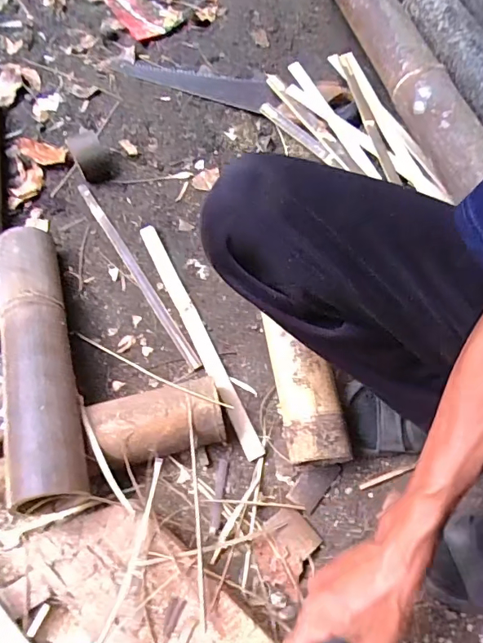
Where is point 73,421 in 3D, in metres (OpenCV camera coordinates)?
(-0.190, 0.116, 0.543)

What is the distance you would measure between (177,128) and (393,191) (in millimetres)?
579

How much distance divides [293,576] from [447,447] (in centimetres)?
29.0

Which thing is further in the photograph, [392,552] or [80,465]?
[80,465]

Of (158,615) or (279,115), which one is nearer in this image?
(158,615)

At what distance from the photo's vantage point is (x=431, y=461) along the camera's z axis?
36.1cm

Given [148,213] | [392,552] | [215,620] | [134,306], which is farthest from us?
[148,213]

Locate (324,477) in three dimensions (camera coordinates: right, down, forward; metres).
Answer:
(0.110, 0.203, 0.599)

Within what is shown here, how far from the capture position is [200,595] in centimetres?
49.4

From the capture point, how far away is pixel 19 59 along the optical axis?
0.932 metres

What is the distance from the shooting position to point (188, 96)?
89.3 cm

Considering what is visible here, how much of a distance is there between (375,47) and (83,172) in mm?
528

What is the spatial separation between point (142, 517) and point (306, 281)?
0.337 m

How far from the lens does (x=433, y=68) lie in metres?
0.724

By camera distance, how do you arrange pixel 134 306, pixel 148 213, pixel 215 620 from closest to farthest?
pixel 215 620
pixel 134 306
pixel 148 213

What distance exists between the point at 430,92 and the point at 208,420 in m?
0.591

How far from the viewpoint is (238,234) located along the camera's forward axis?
0.347 metres

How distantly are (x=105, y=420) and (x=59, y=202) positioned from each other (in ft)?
1.363

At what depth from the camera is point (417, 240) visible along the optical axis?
0.377 meters

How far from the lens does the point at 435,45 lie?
76.5 centimetres

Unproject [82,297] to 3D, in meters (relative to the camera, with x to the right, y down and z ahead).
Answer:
(-0.237, -0.036, 0.713)

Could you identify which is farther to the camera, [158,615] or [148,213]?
[148,213]

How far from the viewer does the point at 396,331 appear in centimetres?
39.6
